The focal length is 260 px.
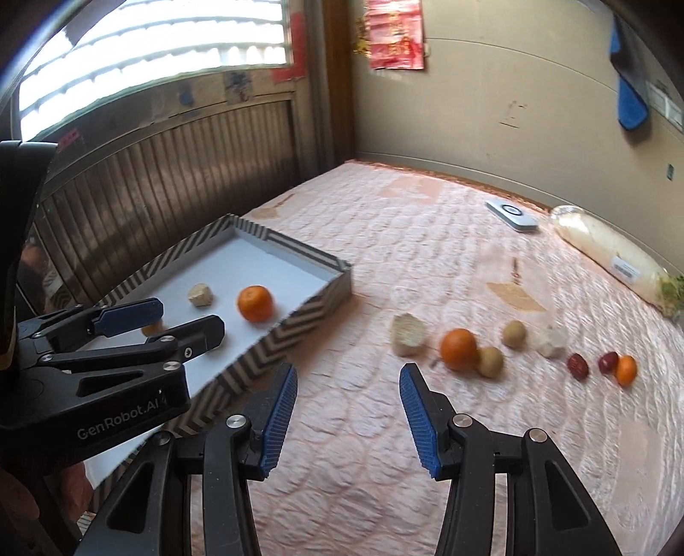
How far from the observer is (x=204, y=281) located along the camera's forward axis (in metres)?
0.286

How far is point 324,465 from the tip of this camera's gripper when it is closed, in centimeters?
7.0

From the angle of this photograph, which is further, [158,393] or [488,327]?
[488,327]

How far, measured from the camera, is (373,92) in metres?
0.598

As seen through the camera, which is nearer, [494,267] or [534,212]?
[494,267]

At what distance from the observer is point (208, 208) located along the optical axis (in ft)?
1.519

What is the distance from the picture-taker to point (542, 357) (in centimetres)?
18.9

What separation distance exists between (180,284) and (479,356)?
33.3cm

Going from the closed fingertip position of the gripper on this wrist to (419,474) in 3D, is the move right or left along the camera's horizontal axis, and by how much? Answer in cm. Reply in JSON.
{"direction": "right", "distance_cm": 4.7}

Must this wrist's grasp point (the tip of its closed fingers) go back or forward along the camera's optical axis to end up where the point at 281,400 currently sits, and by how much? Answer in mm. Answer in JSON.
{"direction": "back", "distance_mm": 39}

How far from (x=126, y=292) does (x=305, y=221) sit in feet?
0.903

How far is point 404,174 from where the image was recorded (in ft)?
1.706

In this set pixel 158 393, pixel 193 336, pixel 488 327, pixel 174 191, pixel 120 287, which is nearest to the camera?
pixel 158 393

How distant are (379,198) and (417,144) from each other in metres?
0.395

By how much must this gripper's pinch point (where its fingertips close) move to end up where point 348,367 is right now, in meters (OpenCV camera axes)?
(0.003, 0.013, 0.071)

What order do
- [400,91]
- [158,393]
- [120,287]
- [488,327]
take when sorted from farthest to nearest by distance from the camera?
[400,91] > [120,287] > [488,327] > [158,393]

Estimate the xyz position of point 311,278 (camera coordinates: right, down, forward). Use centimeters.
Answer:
(-3.4, -2.7, 27.7)

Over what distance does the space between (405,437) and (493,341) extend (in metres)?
0.120

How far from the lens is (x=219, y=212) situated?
491 millimetres

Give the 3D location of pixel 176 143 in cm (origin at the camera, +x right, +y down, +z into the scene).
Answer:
(-30.1, -28.9, 33.7)

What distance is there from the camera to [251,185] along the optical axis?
540 millimetres

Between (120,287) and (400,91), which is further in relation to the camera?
(400,91)

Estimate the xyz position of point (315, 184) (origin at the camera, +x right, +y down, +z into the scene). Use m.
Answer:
(-0.059, -0.246, 0.500)

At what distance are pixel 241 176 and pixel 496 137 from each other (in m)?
0.656

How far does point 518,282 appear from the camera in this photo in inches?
10.29

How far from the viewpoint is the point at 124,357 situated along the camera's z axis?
0.246 ft

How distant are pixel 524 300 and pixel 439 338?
0.410 ft
